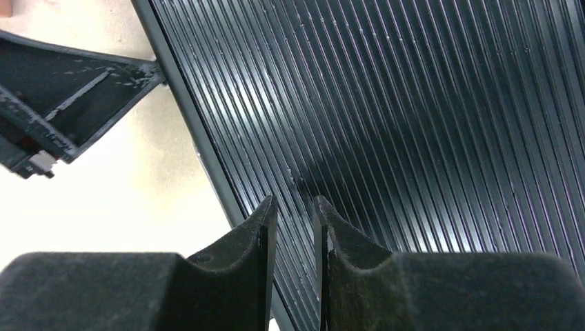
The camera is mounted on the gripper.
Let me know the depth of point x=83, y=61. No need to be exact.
approximately 17 centimeters
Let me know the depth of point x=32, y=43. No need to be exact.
approximately 16 centimeters
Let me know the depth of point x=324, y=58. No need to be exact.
approximately 15 centimeters
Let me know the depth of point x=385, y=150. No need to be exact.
approximately 15 centimeters
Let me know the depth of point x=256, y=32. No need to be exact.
approximately 15 centimeters
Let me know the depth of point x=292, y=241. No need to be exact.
approximately 18 centimeters
